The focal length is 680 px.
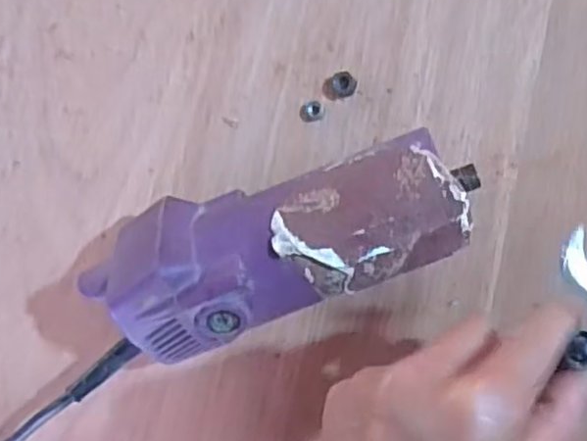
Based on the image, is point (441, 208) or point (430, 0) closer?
point (441, 208)

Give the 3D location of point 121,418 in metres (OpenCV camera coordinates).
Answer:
(-0.097, 0.116, 0.412)

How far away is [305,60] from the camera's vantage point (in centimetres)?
38.7

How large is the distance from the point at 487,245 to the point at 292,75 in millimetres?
143

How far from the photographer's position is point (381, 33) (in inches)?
14.81

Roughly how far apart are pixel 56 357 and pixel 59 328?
17mm

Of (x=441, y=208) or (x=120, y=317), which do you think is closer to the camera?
(x=441, y=208)

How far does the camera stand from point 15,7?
432 mm

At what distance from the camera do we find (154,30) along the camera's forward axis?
1.353 ft

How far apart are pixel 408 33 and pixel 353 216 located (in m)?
0.121

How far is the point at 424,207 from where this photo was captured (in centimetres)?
30.4

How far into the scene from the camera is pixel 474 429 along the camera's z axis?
19.9cm

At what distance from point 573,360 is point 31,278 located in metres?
0.313

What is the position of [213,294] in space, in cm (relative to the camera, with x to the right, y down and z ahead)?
(-3.5, 3.5, 32.4)

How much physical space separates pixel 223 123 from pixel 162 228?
8.5 centimetres

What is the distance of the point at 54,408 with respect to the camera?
0.385 meters

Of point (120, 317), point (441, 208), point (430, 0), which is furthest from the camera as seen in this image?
point (430, 0)

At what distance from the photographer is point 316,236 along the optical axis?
12.45 inches

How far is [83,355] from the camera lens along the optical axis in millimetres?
419

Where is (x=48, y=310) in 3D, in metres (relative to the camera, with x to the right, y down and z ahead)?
(-0.137, 0.053, 0.424)

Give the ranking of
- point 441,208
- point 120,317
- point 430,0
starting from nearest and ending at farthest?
point 441,208 < point 120,317 < point 430,0

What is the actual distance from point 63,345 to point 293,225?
0.178 metres
